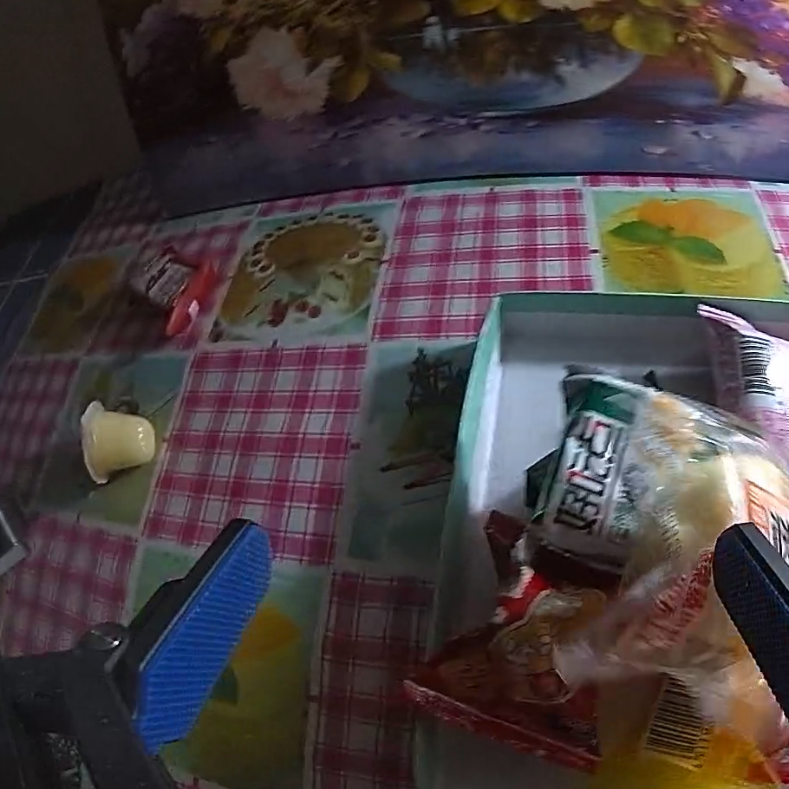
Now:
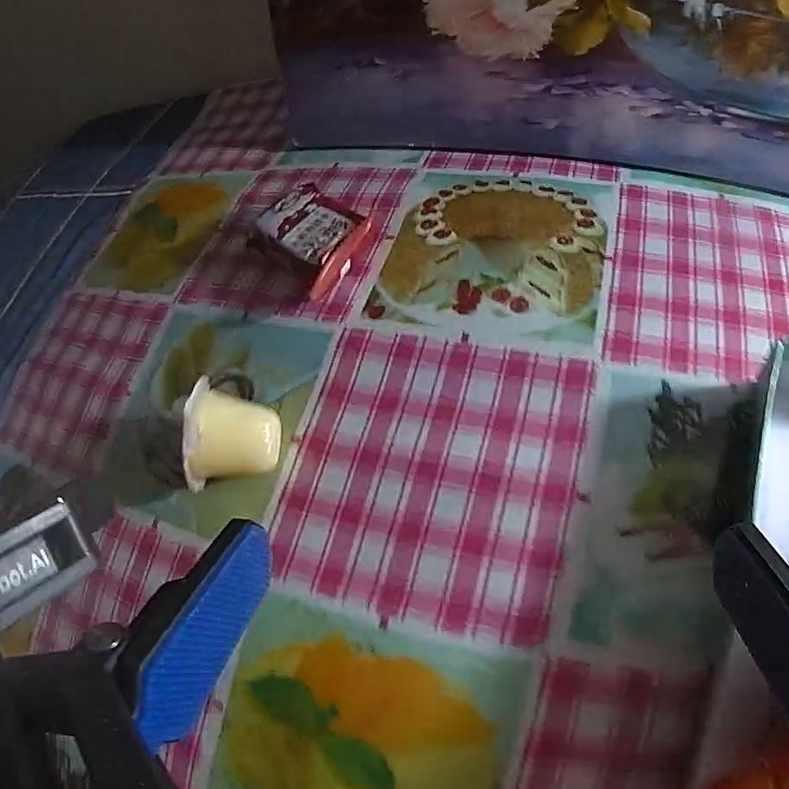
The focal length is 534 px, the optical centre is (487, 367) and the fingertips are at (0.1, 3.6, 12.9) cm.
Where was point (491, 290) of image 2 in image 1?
[295, 304]
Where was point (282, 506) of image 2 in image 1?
[157, 488]
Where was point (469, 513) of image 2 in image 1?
[276, 472]
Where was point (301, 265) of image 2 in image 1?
[165, 310]
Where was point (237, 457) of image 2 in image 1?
[121, 453]
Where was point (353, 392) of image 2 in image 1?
[201, 397]
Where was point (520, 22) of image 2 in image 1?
[304, 86]
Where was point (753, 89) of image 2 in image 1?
[498, 92]
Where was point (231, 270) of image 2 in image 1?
[122, 324]
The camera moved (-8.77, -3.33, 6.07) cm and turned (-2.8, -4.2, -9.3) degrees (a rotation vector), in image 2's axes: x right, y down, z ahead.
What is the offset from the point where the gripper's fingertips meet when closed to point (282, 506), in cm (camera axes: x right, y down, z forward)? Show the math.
Match in image 1: (157, 488)
Lens distortion: significant, but it mostly cancels in the depth
With the camera's turn undone = (157, 488) rotated by (2.8, 4.2, 9.3) degrees = (199, 408)
Shift in y = 408 − 506 = -98 px
Pixels from centre = 408 − 367 = 41 px
Depth = (focal length × move down − pixels from centre × move ahead) / shift = (534 × (-3.33) − 41 × 6.07) / (-98) = (-1778.22 − 248.87) / (-98) = -2027.09 / (-98) = 20.7 cm
Right of the camera ≈ -8.6 cm
Down from the camera ≈ 5.8 cm
Offset = (right, down, depth) − fingertips = (-8.6, 5.8, 20.7) − (0.1, 3.6, 12.9) = (-8.7, 2.2, 7.8) cm
Is that point where the fingertips would close? no
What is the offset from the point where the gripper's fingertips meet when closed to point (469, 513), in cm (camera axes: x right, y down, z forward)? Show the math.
Match in image 1: (276, 472)
Lens distortion: too large to triangulate
Depth by eye ≈ 20.1 cm
Right of the camera = (x − centre x) × depth / focal length = (469 − 487) × 20.1 / 534 = -0.7 cm
Down from the camera = (y − centre y) × depth / focal length = (513 − 367) × 20.1 / 534 = 5.5 cm
Offset = (right, down, depth) − fingertips = (-0.7, 5.5, 20.1) − (0.1, 3.6, 12.9) = (-0.8, 1.9, 7.2) cm
Is that point where the fingertips would close? no
